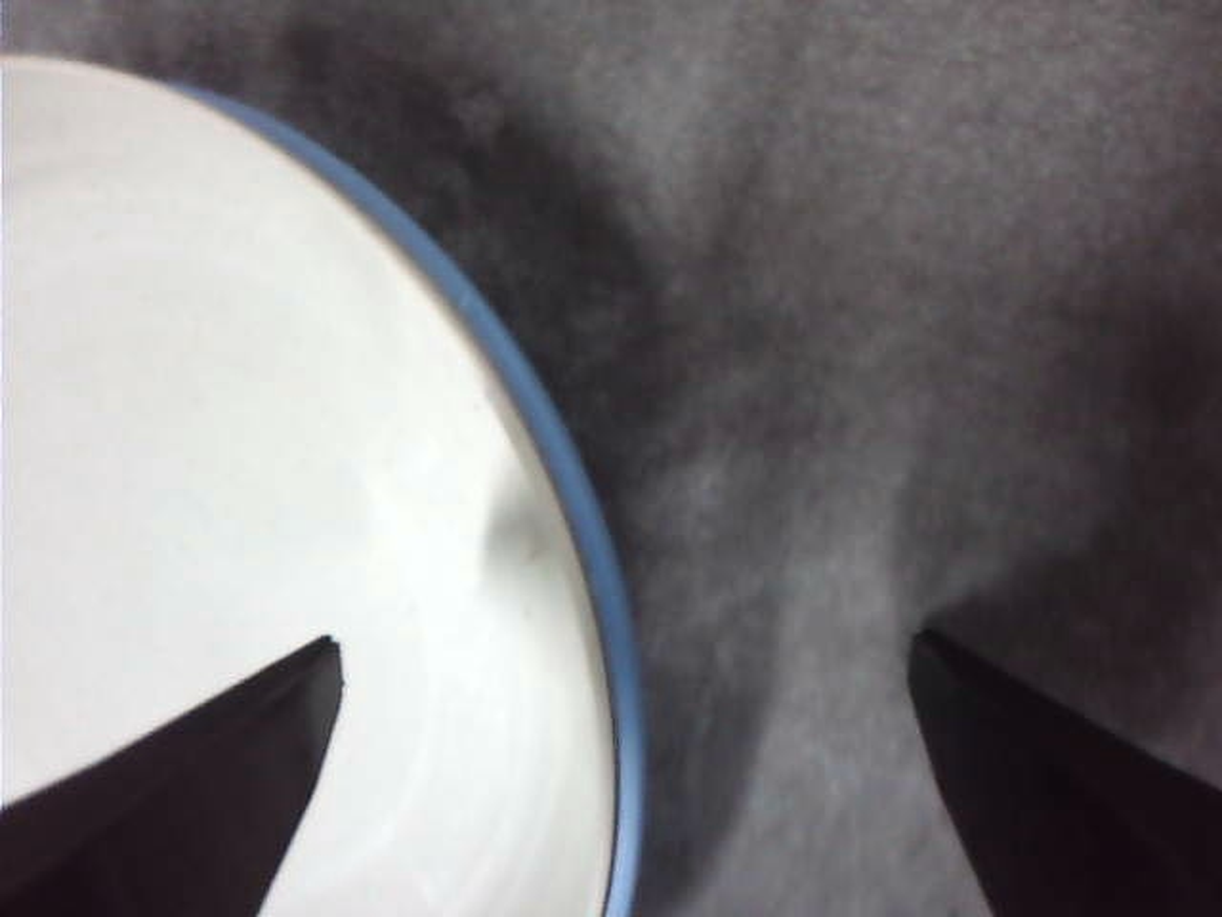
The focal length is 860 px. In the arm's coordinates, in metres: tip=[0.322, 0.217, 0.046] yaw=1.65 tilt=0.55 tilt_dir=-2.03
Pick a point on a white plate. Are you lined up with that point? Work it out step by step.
White plate: at (270, 449)
Spot straight below the gripper: (633, 662)
Gap right in the image ≈ -0.073 m
Gap up in the image ≈ 0.026 m
Image right, in the arm's axes = (cos(yaw), sin(yaw)) = (cos(1.65), sin(1.65)) = (-0.079, 0.997)
Image up, in the arm's axes = (-sin(yaw), cos(yaw)) = (-0.997, -0.079)
Move = gap right · image right + gap up · image up = -0.073 · (-0.079, 0.997) + 0.026 · (-0.997, -0.079) = (-0.020, -0.075) m
Goal = tip + move = (0.322, 0.217) + (-0.020, -0.075) = (0.302, 0.142) m
Length of the move = √((-0.020)² + (-0.075)²) = 0.078 m
Lined up (within 0.02 m)? 0.078 ≥ 0.02, so no
